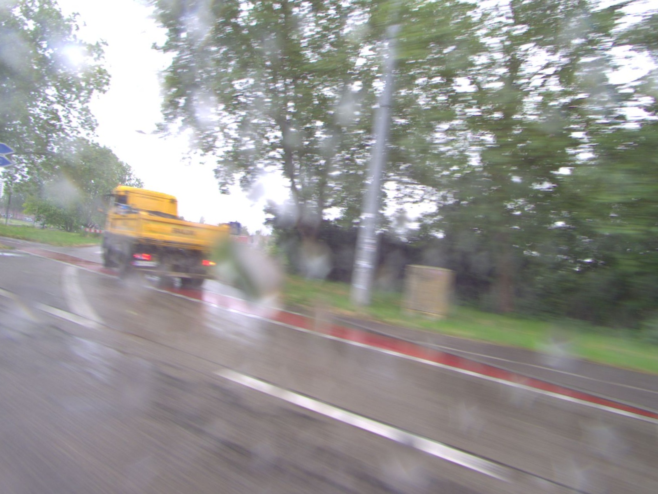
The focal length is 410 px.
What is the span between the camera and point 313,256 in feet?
74.5

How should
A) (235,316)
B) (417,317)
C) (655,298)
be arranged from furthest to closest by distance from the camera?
(655,298) > (417,317) > (235,316)

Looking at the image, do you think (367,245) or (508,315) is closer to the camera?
(367,245)

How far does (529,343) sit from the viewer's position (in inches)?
350

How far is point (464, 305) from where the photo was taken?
1546 cm

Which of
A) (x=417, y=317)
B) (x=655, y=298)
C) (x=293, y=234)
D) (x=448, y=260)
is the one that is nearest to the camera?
(x=417, y=317)

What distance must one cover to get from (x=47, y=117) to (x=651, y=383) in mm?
40356

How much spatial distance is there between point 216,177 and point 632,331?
18.7 metres

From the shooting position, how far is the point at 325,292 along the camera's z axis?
14.6m

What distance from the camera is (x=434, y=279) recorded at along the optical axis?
11346 mm

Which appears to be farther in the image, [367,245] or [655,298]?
[655,298]

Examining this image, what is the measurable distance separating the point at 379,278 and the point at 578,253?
12.9 m

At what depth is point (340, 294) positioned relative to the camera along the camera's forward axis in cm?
1452

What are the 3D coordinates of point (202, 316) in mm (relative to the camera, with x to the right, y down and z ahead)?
(-2607, 1382, 8544)

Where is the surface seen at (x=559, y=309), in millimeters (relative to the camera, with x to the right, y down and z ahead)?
(8691, 2259, 14696)

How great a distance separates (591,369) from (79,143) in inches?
1373

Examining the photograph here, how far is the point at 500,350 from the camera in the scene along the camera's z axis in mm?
8577

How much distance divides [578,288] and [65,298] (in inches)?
651

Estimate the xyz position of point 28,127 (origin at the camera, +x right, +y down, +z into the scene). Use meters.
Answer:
(-19.12, -7.33, 27.51)

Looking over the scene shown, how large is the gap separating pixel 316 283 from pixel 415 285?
6.76 m

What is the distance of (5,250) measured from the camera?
17.7 m

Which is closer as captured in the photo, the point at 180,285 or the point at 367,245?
the point at 367,245

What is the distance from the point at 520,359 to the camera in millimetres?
7872
